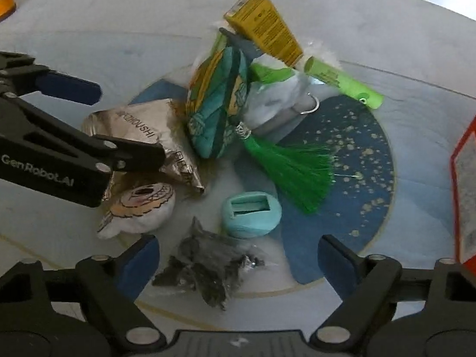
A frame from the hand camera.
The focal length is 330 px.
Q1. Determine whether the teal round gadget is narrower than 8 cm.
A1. yes

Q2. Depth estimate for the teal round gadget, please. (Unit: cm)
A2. 19.8

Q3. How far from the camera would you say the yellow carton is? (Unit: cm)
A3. 23.2

